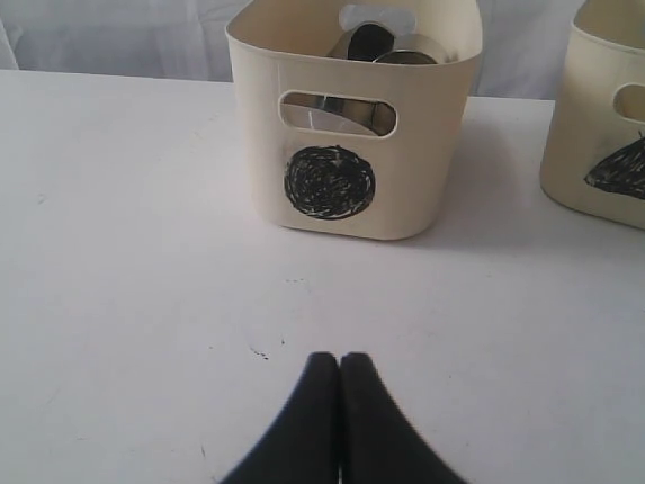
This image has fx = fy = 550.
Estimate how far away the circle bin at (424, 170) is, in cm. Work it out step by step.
Real size ≈ 15.4 cm
Edge pixels: (242, 120), (462, 120)
Apparent size = 462 - 242 = 220 px
Depth = focal length · real size / apparent size = 550 · 15.4 / 220 = 38.5 cm
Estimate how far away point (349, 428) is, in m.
0.088
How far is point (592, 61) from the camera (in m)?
0.391
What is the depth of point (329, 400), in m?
0.094
